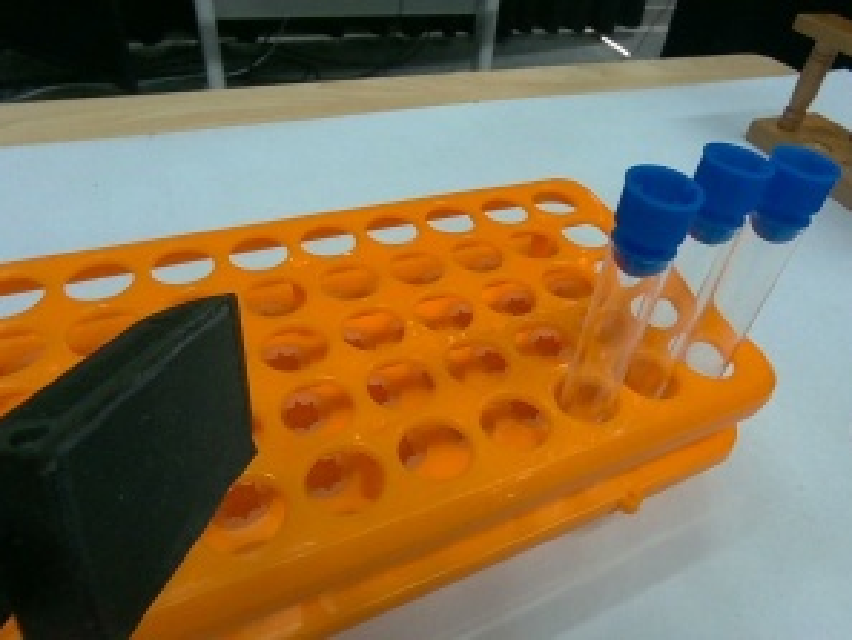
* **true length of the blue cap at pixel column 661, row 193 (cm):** 2
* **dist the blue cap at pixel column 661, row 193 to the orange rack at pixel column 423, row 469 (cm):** 9
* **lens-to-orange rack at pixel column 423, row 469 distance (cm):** 16
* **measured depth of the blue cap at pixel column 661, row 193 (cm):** 13
